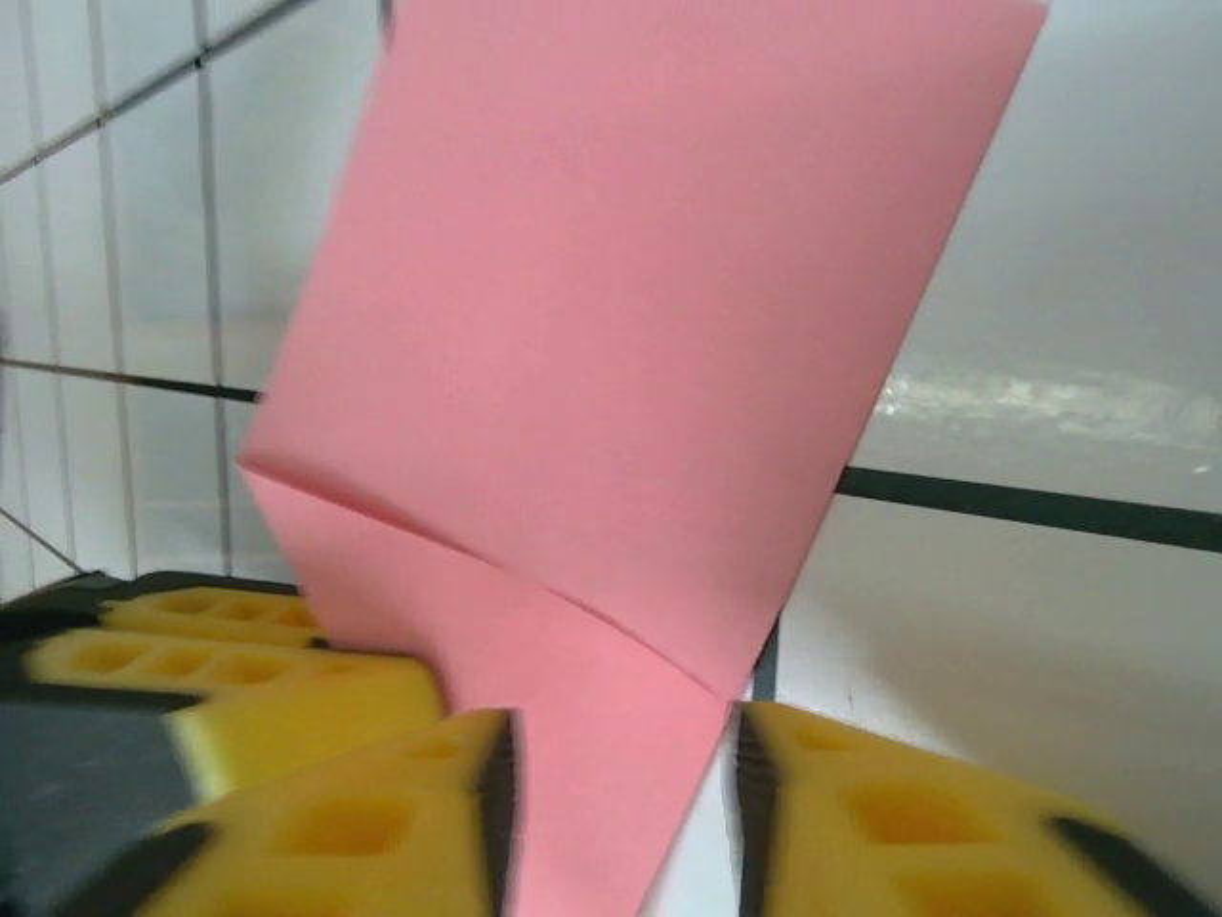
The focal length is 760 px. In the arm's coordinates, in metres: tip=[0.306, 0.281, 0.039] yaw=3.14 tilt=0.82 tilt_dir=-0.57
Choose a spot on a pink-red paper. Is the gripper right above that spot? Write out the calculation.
Pink-red paper: at (634, 243)
Going straight down, the gripper lands at: (754, 683)
Error right in the image ≈ -0.019 m
Error up in the image ≈ 0.068 m
Image right, in the arm's axes = (cos(yaw), sin(yaw)) = (cos(3.14), sin(3.14)) = (-1.000, 0.002)
Image up, in the arm's axes = (-sin(yaw), cos(yaw)) = (-0.002, -1.000)
Move = error right * image right + error up * image up = -0.019 * (-1.000, 0.002) + 0.068 * (-0.002, -1.000) = (0.019, -0.068) m
Goal = tip + move = (0.306, 0.281) + (0.019, -0.068) = (0.325, 0.213) m
Distance to move = sqrt(0.019^2 + (-0.068)^2) = 0.071 m
Lined up (within 0.02 m)? 0.071 >= 0.02, so no
